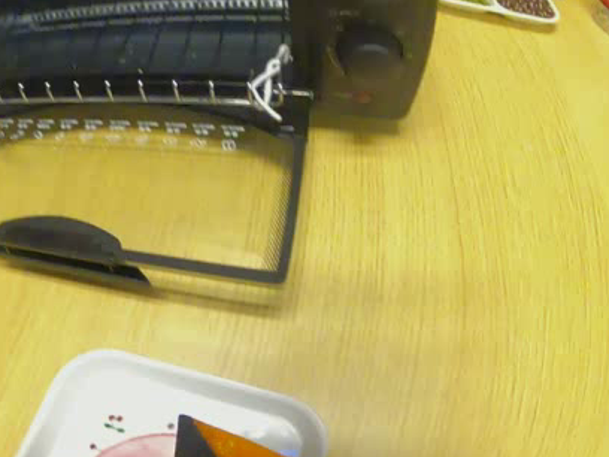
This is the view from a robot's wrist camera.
Distance from camera: which is greater, the white square plate at pixel (69, 432) or pixel (303, 88)?
Answer:
My answer is pixel (303, 88).
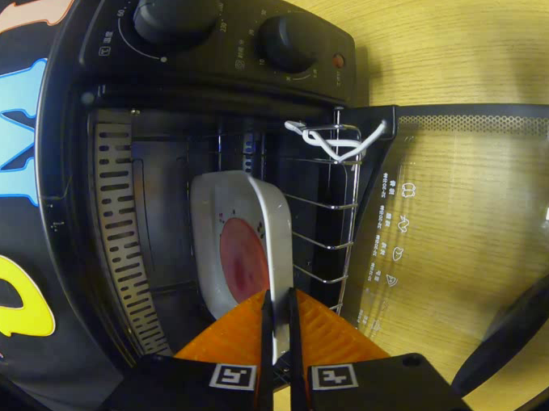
Distance from camera: which is greater, pixel (462, 201) or pixel (195, 33)?
Answer:
My answer is pixel (462, 201).
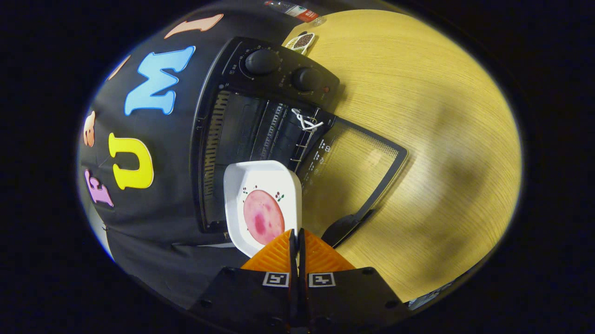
Distance from camera: which is greater, pixel (385, 111) or the wooden table at pixel (418, 116)?
Answer:
My answer is pixel (385, 111).
